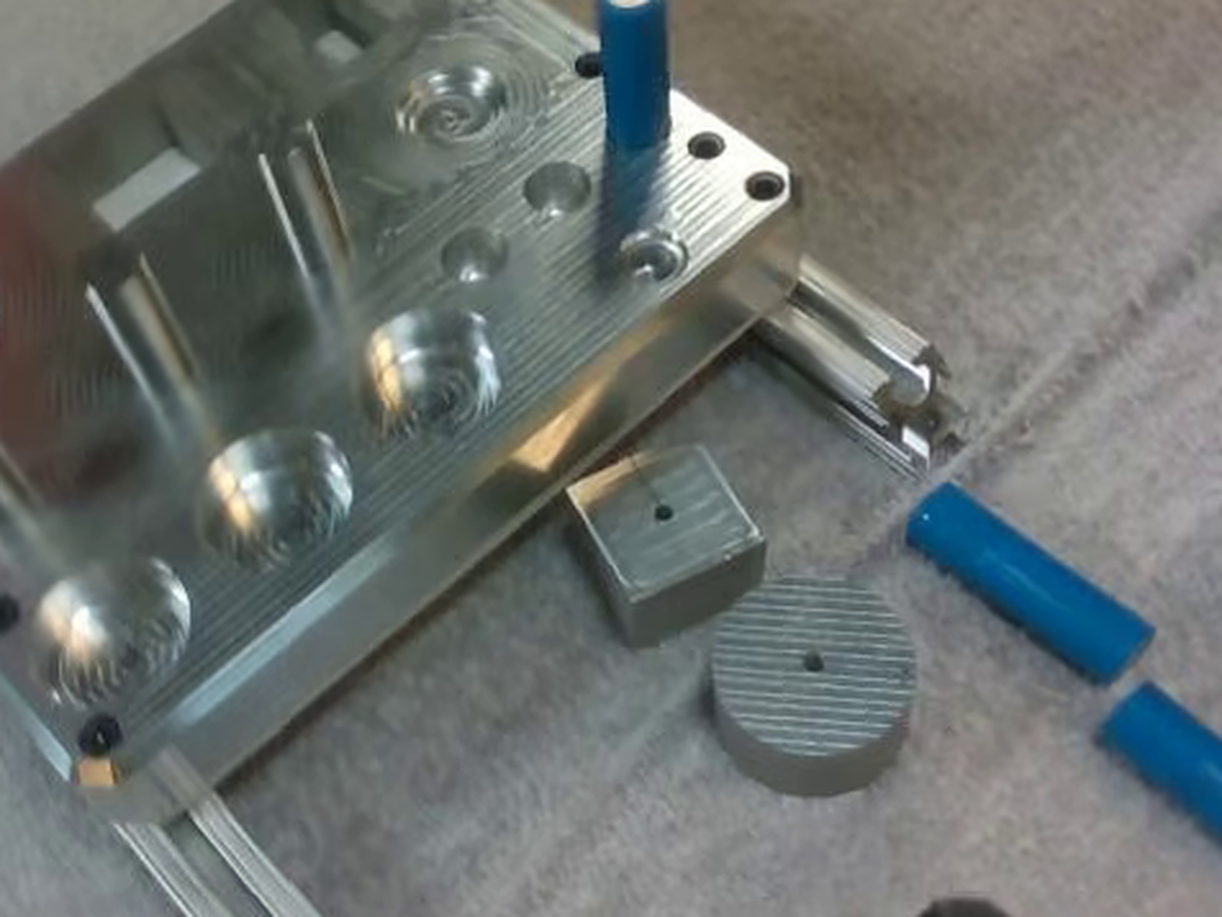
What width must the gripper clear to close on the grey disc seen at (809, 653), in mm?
47 mm

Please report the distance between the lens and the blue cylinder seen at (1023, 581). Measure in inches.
15.7 in

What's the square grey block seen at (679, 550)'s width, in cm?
4.0 cm

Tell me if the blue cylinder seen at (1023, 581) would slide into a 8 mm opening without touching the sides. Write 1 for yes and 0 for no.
0

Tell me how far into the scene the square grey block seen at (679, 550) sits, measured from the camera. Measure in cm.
40.0 cm

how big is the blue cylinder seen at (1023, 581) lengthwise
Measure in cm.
6.5 cm

